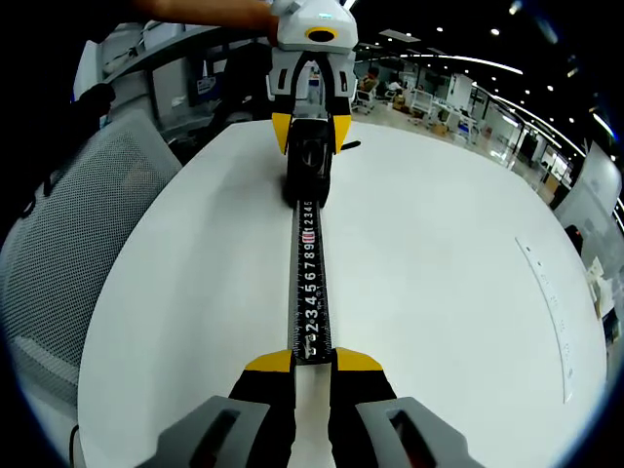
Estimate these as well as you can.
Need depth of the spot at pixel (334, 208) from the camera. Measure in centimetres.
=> 22.7 cm.
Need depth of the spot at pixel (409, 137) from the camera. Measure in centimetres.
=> 45.8 cm.
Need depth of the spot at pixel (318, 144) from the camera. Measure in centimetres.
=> 18.5 cm.
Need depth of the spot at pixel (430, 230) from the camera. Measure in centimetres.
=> 21.4 cm.
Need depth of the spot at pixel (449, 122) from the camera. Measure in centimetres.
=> 310.1 cm.
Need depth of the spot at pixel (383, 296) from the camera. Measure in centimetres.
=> 15.8 cm.
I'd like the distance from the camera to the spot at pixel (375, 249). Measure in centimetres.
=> 19.1 cm.
